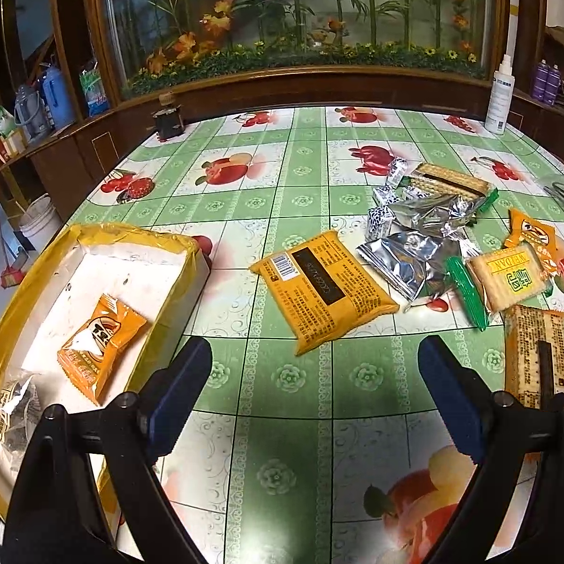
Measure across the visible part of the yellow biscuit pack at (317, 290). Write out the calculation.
True size ≈ 6.8 cm
Opposite edges: (281, 310), (362, 267)
Size in pixels = √((362 − 281)² + (310 − 267)²) = 92 px
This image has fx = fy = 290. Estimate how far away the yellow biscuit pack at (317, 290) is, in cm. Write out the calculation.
Distance = focal length × true size / size in pixels = 290 × 6.8 / 92 = 21.4 cm
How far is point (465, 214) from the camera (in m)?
0.213
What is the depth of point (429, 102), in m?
1.090
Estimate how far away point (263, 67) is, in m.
1.023
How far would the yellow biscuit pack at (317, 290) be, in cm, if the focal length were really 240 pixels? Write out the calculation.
Distance = focal length × true size / size in pixels = 240 × 6.8 / 92 = 17.7 cm
